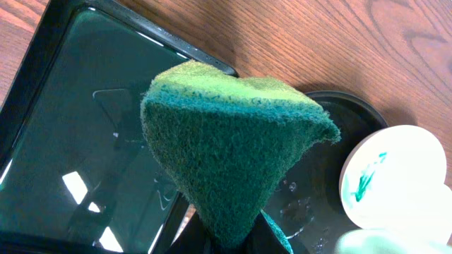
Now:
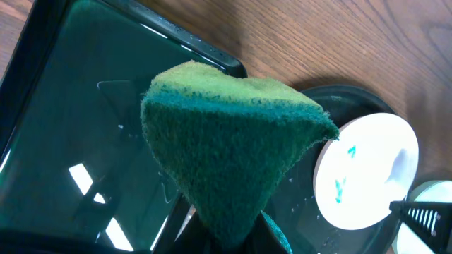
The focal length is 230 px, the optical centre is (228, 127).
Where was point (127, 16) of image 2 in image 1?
[128, 27]
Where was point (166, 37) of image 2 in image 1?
[162, 45]
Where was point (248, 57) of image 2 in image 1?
[242, 65]
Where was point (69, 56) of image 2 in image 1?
[73, 64]
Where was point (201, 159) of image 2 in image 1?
on the gripper
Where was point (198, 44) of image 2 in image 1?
[194, 52]
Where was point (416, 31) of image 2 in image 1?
[399, 40]
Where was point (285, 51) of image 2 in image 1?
[277, 59]
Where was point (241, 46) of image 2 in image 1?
[236, 54]
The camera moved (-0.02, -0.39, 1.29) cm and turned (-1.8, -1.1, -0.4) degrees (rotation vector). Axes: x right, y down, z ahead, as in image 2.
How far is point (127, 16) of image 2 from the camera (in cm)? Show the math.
Same point in image 1: (128, 27)
Lens distortion: small
Without the rotation = (128, 27) rotated by (1.8, 1.1, 0.4) degrees = (133, 18)
Parallax in x = 133 - 127 = 6 px, too small to triangulate
Depth by eye ≈ 22.3 cm
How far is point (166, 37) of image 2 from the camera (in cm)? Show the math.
Same point in image 1: (162, 45)
Lens distortion: small
Without the rotation = (162, 45) rotated by (1.8, 1.1, 0.4) degrees = (167, 37)
Parallax in x = 167 - 166 = 1 px, too small to triangulate
Depth by eye ≈ 23.9 cm
